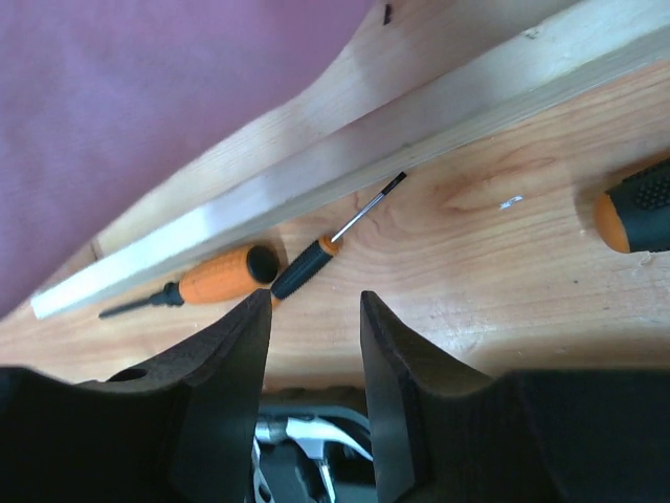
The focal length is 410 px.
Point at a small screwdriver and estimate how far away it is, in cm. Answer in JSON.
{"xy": [325, 248], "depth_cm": 20.3}
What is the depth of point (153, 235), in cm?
20.0
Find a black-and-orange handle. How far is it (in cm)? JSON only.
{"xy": [631, 214], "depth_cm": 12.8}
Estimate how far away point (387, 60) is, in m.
0.179
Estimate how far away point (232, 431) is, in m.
0.092
